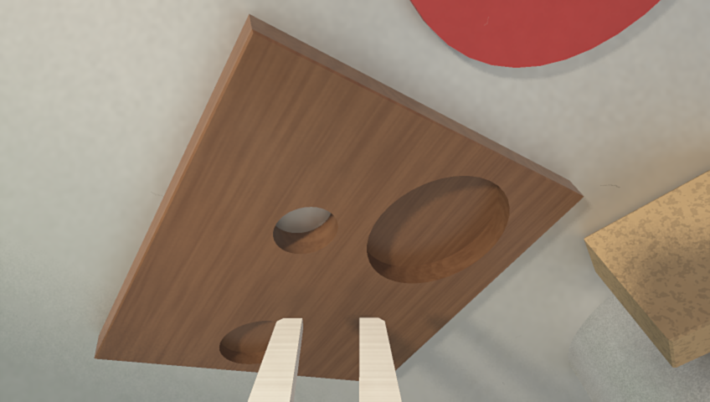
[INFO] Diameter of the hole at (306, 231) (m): 0.020
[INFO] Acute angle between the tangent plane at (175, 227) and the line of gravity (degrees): 90
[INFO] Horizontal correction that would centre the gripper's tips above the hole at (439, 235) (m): 0.041
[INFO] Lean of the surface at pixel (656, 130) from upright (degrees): 90
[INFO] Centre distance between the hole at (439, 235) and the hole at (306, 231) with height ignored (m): 0.045
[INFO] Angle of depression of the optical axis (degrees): 46
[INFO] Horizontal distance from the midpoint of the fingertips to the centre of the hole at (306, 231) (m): 0.018
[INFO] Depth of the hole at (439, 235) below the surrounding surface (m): 0.008
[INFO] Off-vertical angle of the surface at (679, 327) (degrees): 0
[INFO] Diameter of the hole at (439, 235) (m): 0.050
